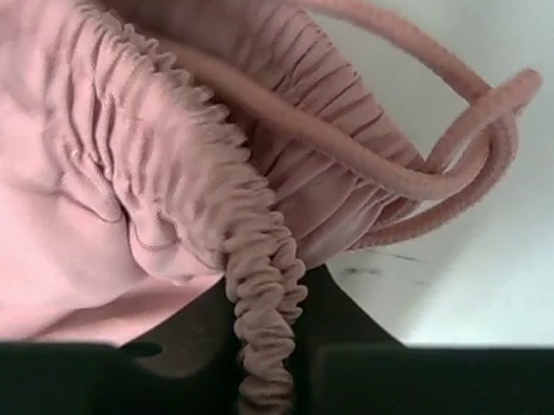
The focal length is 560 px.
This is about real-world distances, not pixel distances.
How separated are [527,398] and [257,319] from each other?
6.1 centimetres

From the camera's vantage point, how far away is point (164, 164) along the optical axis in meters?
0.124

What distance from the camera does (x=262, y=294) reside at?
9.8 cm

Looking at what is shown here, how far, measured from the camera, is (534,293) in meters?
0.206

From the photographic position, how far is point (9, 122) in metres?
0.156

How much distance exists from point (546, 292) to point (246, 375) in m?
0.161

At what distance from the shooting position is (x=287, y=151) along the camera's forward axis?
0.134 metres

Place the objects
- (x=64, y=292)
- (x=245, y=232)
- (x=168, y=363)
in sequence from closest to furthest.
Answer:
(x=168, y=363), (x=245, y=232), (x=64, y=292)

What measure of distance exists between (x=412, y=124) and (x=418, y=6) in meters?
0.037

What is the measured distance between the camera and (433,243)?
0.651 ft

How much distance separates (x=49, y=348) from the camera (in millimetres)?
35

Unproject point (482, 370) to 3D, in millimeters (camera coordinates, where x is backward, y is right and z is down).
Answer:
(-33, 12, 10)

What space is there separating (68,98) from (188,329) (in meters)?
0.082

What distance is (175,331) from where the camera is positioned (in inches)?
3.40

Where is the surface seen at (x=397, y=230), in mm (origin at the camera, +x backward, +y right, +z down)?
(-152, 33, 6)

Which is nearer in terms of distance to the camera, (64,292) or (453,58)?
(453,58)

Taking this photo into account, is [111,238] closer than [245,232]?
No

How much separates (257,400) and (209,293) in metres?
0.027

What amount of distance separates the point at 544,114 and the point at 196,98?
11.0cm

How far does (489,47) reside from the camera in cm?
15.9

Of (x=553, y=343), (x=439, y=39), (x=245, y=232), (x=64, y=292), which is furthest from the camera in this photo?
(x=553, y=343)

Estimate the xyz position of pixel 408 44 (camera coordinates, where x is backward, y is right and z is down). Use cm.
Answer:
(-13.6, 3.3, -4.1)

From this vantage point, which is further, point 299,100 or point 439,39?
point 439,39
